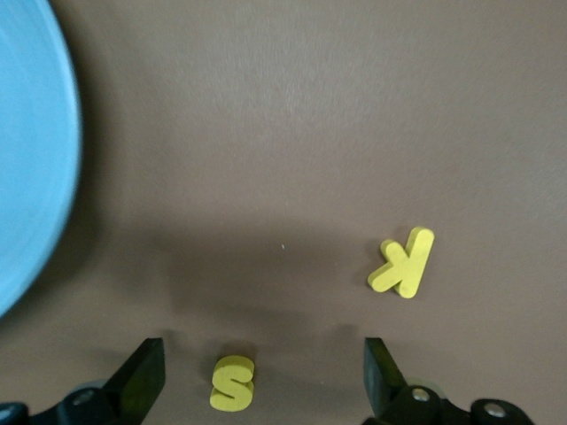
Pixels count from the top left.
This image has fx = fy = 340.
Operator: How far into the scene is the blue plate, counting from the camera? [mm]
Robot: I'd estimate 137 mm.
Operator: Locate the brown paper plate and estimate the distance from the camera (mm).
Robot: I'd need a view that shows the brown paper plate, and this one doesn't.
